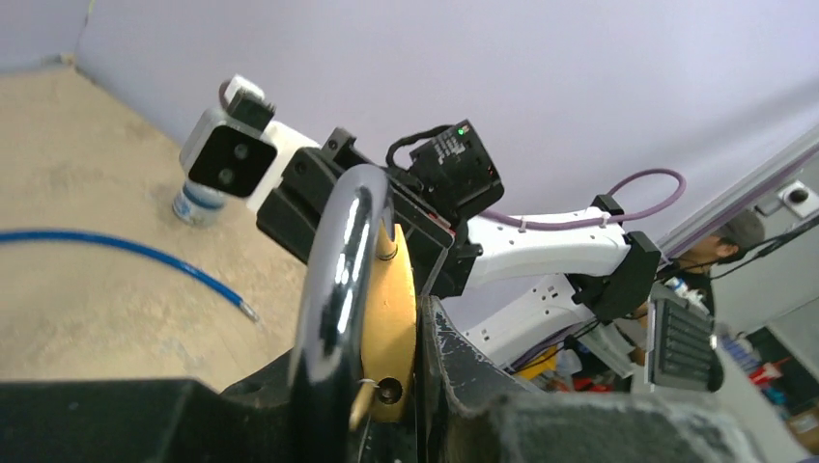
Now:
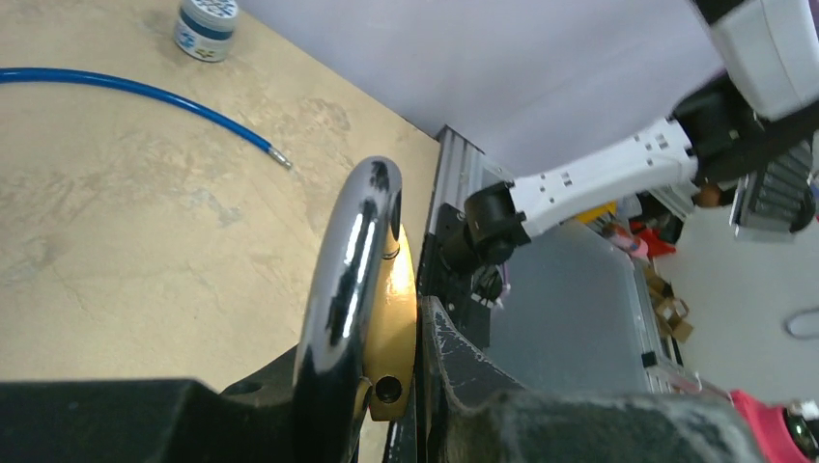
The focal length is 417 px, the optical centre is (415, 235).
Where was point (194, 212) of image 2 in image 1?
[162, 360]
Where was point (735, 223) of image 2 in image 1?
[650, 382]
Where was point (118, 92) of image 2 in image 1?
[115, 249]
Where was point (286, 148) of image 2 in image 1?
[255, 302]
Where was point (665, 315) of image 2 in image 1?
out of view
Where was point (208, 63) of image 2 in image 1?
[197, 227]
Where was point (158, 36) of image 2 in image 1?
[160, 204]
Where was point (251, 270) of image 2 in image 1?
hidden
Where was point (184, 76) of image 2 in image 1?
[175, 238]
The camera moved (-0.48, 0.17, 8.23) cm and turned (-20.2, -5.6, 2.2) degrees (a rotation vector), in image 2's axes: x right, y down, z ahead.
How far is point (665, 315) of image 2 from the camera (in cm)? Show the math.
Same point in image 1: out of view, so can't triangulate
Estimated depth ~ 239.2 cm
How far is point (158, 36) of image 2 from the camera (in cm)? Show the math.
Same point in image 1: (160, 204)
Lens distortion: small
Without the rotation = (160, 204) rotated by (20.2, 5.6, -2.2) degrees = (190, 62)
Disparity in x = 190 - 158 = 32 px
Pixels from centre = 190 - 415 = -225 px
Depth = (focal length * move right - pixels from centre * move ahead) / disparity = (417 * (-0.48) - (-225) * 8.23) / 32 = (-200.16 - (-1851.75)) / 32 = 1651.59 / 32 = 51.6 cm
